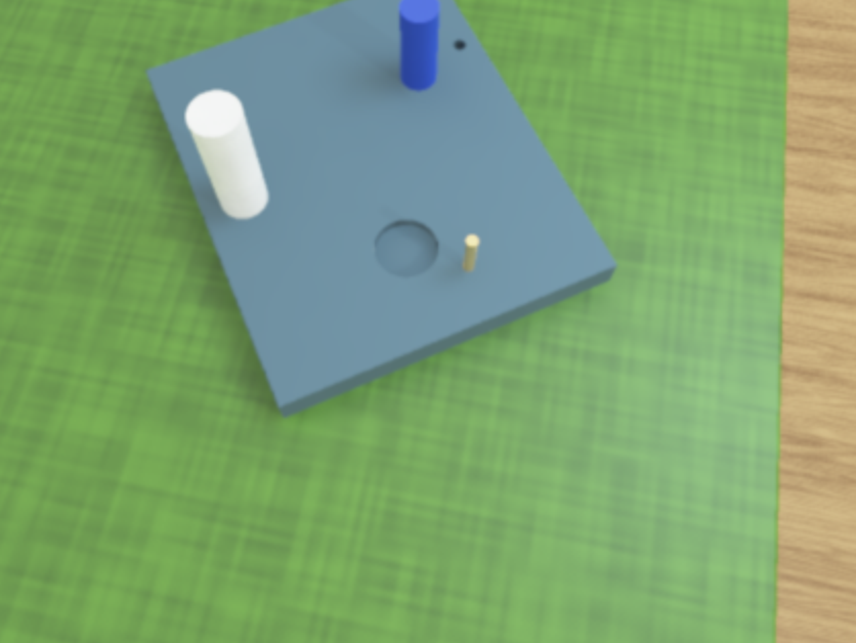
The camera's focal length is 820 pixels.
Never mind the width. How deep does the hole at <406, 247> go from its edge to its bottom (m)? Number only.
0.005

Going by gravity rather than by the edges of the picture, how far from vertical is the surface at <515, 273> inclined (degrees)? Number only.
90

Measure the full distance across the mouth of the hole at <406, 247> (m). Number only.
0.028

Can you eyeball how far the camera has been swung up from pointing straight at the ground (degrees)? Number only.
23

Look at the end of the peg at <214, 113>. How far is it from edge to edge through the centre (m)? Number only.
0.021

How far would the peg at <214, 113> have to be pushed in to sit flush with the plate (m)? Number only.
0.062

